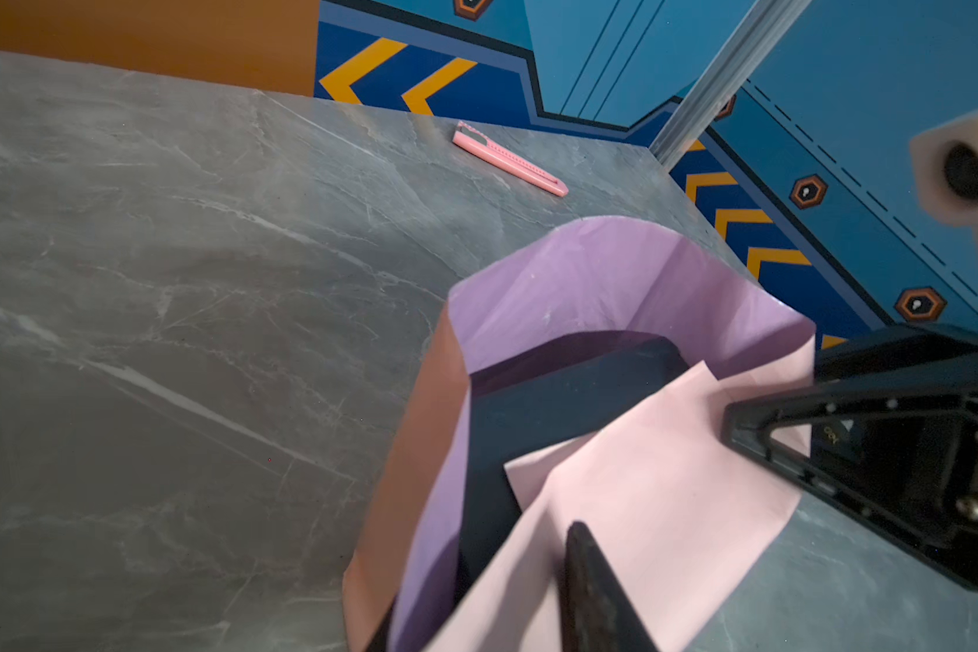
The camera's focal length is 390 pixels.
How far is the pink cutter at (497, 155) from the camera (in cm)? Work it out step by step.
Real size ≈ 13.6 cm
Edge pixels: (455, 130), (563, 195)
Size in the image = √((563 - 455)² + (195 - 130)²) = 126 px
Depth = focal length × real size / size in the image = 390 × 13.6 / 126 = 42.1 cm
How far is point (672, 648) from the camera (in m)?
0.122
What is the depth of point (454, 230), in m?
0.349
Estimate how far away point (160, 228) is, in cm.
23.4
